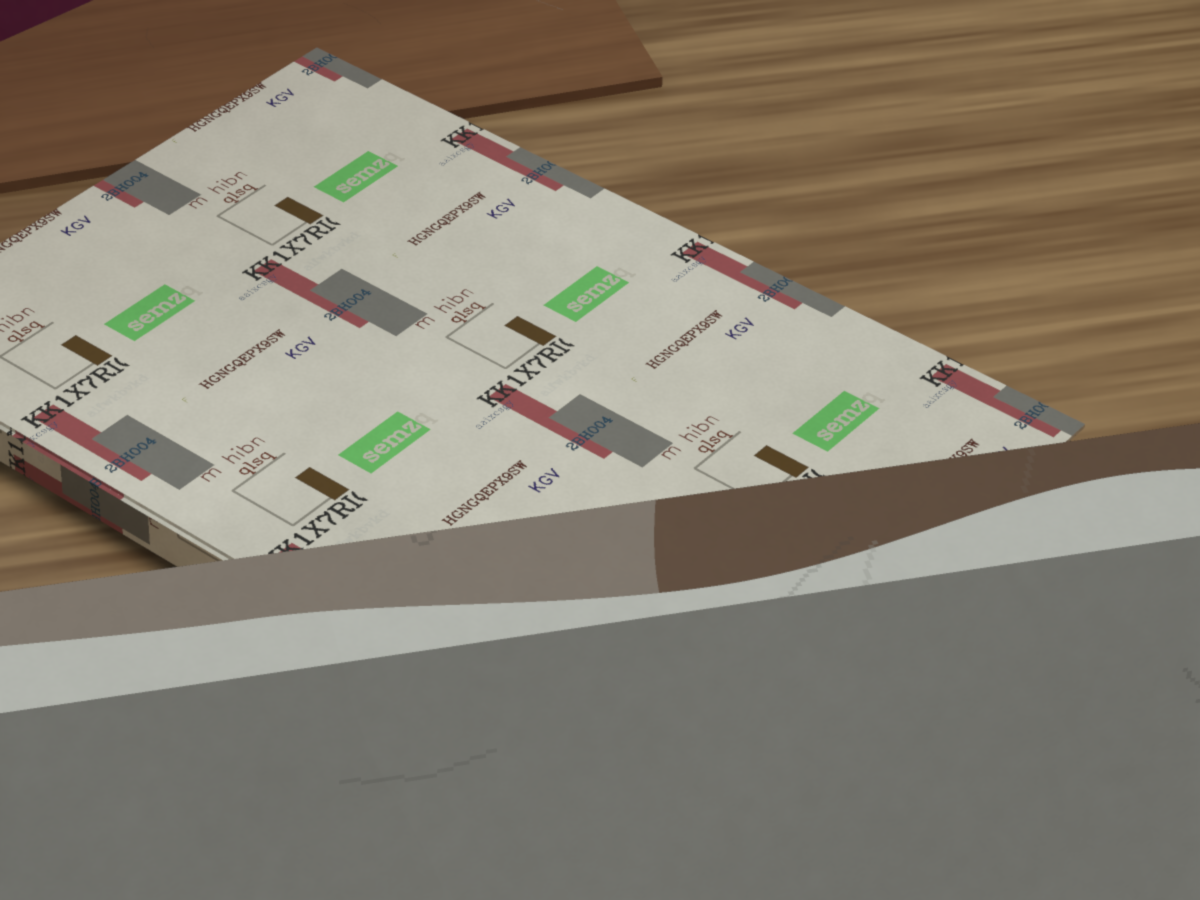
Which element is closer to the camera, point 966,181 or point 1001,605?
point 1001,605

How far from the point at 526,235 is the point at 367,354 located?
0.055 metres

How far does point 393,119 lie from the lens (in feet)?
2.675

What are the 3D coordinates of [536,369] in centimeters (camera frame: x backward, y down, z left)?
(-74.6, -1.7, 1.3)

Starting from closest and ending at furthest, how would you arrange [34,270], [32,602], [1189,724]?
[32,602]
[1189,724]
[34,270]

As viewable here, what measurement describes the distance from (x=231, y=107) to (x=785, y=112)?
0.435 ft

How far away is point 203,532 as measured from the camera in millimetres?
703

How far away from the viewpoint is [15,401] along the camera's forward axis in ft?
2.402

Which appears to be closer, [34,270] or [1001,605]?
[1001,605]

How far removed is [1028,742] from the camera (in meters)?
0.439

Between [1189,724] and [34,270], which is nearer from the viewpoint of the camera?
[1189,724]

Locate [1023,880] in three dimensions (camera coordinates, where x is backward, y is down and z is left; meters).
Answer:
(-0.455, 0.055, -0.054)

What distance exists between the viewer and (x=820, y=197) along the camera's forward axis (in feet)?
2.690

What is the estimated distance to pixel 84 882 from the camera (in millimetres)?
413

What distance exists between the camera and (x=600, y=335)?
2.480 feet

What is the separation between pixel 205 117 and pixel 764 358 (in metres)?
0.151

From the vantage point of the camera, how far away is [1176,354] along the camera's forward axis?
2.556 ft

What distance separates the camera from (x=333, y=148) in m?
0.806

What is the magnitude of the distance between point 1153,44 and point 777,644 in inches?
19.22

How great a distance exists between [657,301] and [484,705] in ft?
1.185

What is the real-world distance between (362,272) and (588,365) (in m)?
0.058

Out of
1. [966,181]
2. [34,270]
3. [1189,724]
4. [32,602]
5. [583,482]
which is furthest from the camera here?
[966,181]

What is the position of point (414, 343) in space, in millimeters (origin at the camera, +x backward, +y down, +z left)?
(-752, -23, 39)
